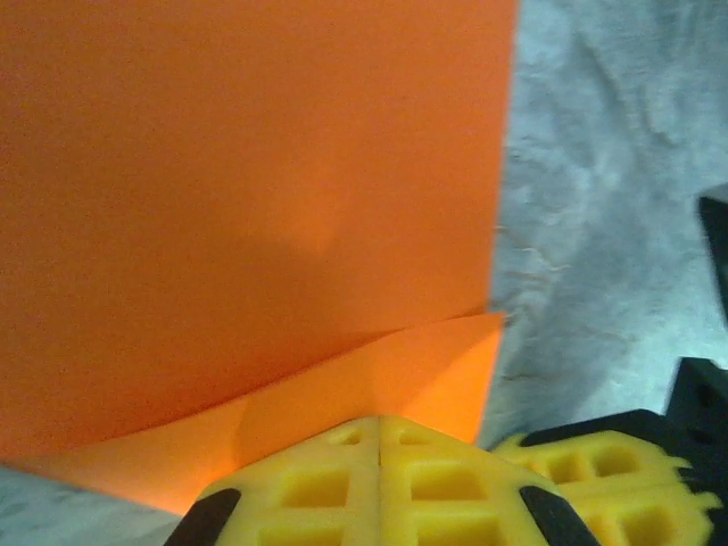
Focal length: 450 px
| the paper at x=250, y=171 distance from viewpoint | 7 centimeters |
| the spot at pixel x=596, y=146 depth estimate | 13 centimeters |
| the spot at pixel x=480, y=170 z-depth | 10 centimeters |
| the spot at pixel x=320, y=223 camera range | 8 centimeters |
